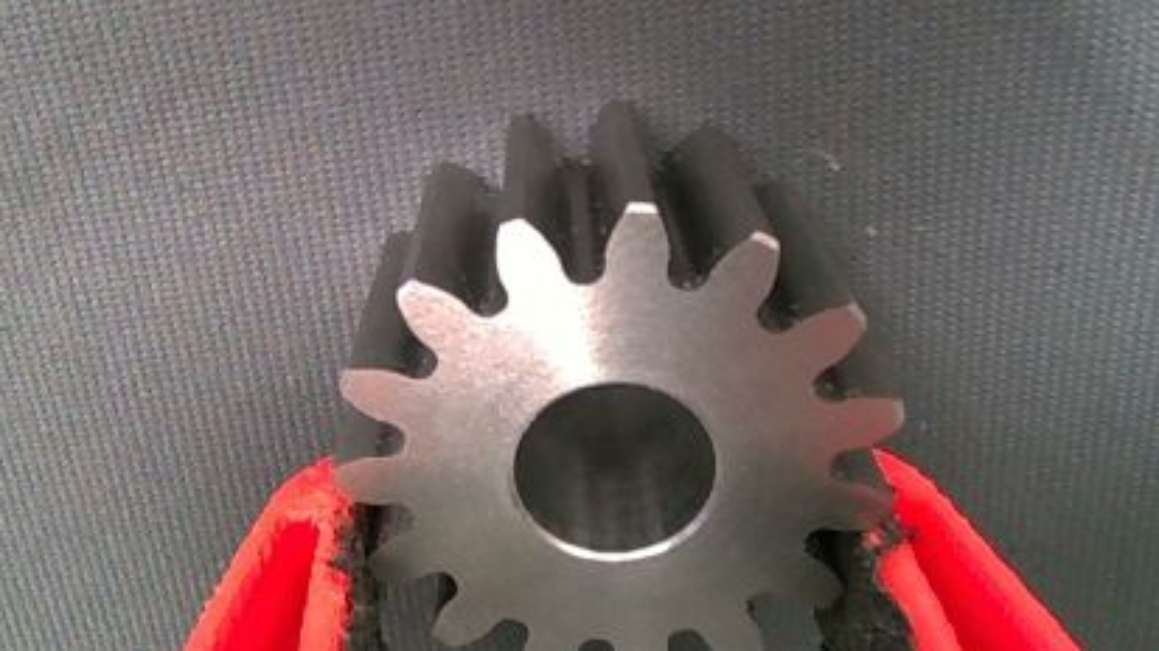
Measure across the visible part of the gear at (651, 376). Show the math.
Physical size ~ 3.9 cm
Opposite edges: (374, 560), (805, 276)
Size in pixels = sqrt((805 - 374)**2 + (560 - 276)**2) = 516 px
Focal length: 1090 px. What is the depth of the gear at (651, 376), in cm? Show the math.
Distance = focal length * physical size / size in pixels = 1090 * 3.9 / 516 = 8.2 cm
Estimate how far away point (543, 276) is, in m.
0.074
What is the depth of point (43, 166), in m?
0.096
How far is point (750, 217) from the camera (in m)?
0.076
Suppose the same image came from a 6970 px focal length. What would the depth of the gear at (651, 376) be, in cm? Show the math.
Distance = focal length * physical size / size in pixels = 6970 * 3.9 / 516 = 52.7 cm
